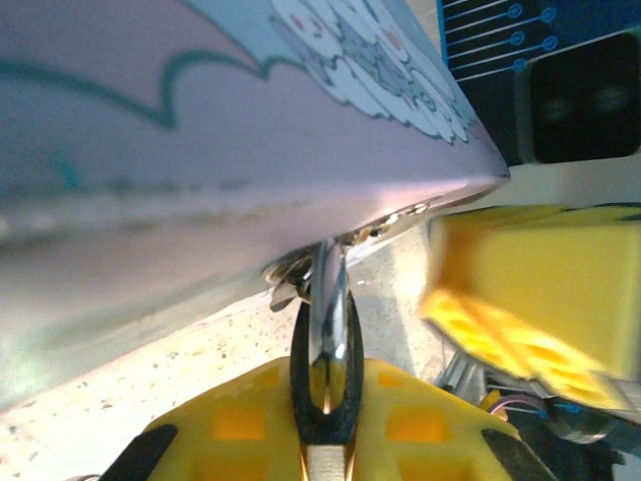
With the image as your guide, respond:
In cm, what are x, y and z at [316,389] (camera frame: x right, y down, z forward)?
(-0.1, 2.5, 6.6)

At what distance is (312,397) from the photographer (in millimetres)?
66

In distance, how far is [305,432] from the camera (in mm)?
65

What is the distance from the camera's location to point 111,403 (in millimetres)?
135

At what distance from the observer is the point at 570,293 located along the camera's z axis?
0.08 meters

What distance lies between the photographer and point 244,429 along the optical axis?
70 millimetres

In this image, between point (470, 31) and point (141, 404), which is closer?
point (141, 404)

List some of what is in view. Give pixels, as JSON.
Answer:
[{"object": "padlock", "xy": [327, 301]}]

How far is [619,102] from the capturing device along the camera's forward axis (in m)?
0.14

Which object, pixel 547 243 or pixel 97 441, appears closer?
pixel 547 243

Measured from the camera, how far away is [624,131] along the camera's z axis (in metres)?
0.14

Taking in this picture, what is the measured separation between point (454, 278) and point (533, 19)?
60.4 cm

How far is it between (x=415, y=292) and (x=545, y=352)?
31.5 cm

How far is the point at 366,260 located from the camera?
0.31 metres

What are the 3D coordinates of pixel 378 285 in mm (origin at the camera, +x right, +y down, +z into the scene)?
(47, 37, 324)
